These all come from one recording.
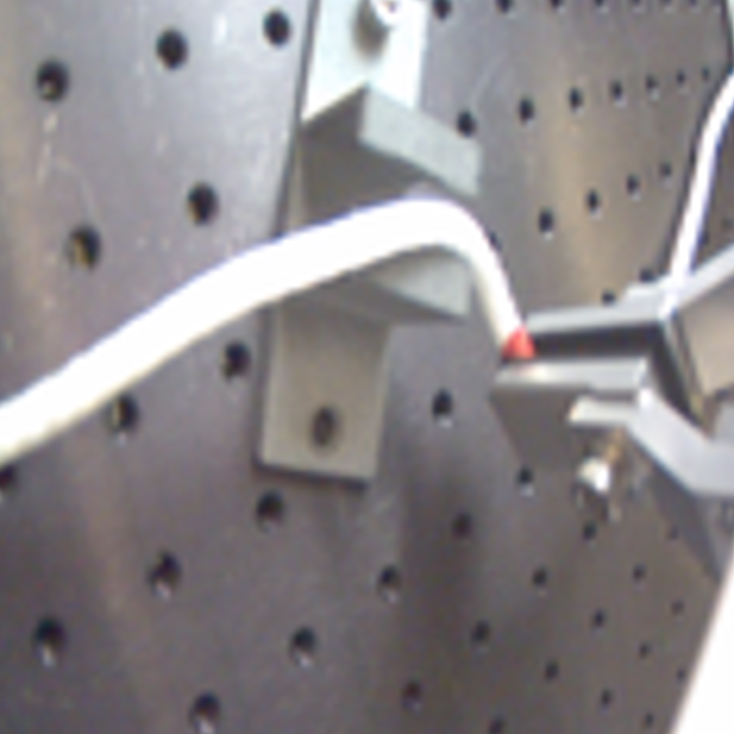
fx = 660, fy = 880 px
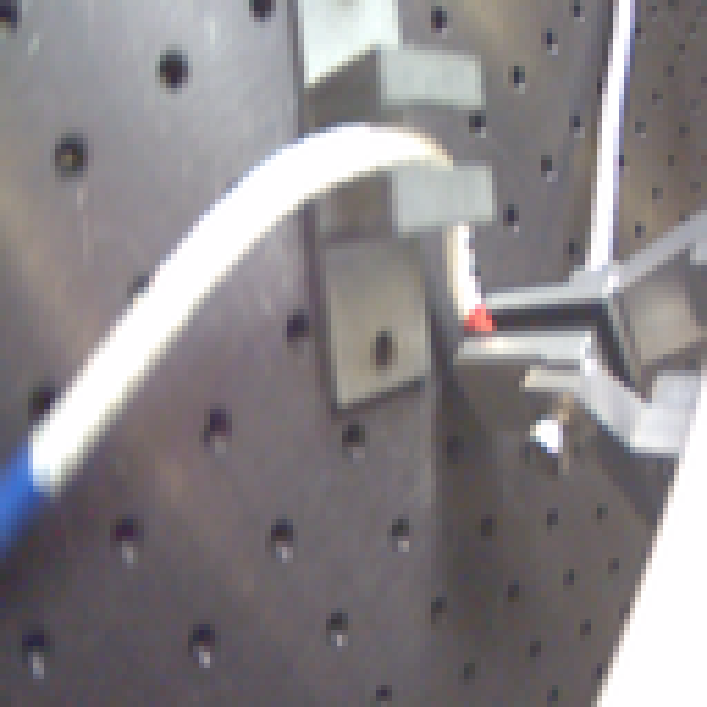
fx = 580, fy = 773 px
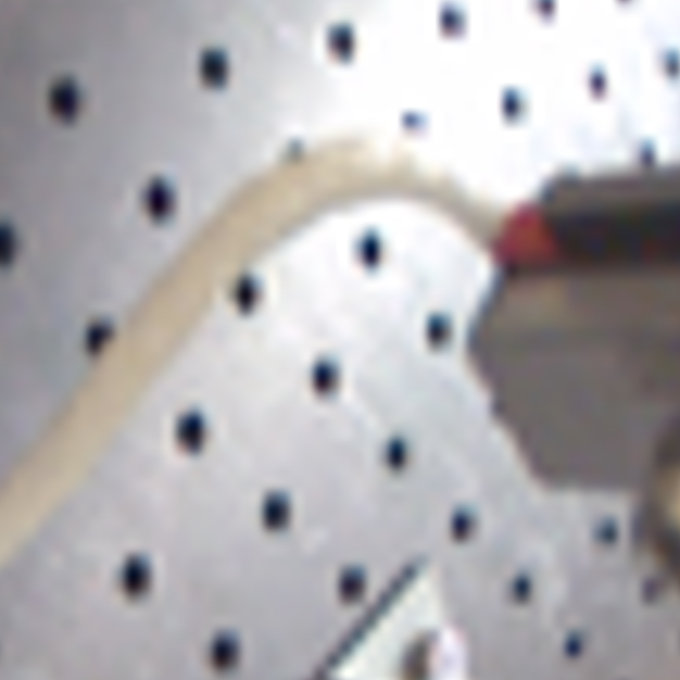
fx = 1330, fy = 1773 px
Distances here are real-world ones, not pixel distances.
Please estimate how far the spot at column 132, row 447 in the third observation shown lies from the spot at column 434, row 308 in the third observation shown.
My estimate is 8.2 cm.
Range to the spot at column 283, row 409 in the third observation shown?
The spot at column 283, row 409 in the third observation shown sits about 27.1 cm away.
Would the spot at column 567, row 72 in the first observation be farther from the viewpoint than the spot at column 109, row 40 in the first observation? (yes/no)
yes
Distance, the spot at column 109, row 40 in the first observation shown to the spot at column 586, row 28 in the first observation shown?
Best guess: 15.1 cm.
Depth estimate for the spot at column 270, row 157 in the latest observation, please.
Depth: 26.8 cm.
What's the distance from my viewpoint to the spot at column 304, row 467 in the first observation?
13.5 cm from the camera.
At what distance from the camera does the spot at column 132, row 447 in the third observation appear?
That's 24.7 cm.
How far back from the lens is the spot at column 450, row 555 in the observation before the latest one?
15.7 cm.
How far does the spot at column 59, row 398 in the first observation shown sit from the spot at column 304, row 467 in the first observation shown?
My estimate is 5.7 cm.
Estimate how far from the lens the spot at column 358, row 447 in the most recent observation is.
Looks like 28.4 cm.
